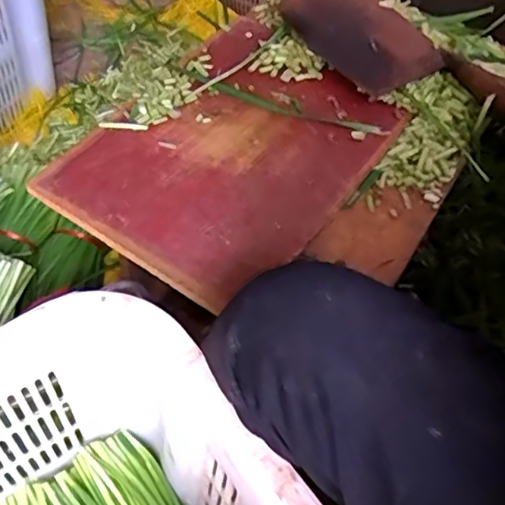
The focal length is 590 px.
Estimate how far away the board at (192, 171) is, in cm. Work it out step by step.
Edges: (269, 29), (105, 244)
Actual size ≈ 27.9 cm
Apparent size = sqrt((269 - 105)^2 + (244 - 29)^2) = 270 px
Distance from the camera = focal length * actual size / apparent size = 590 * 27.9 / 270 = 61.0 cm
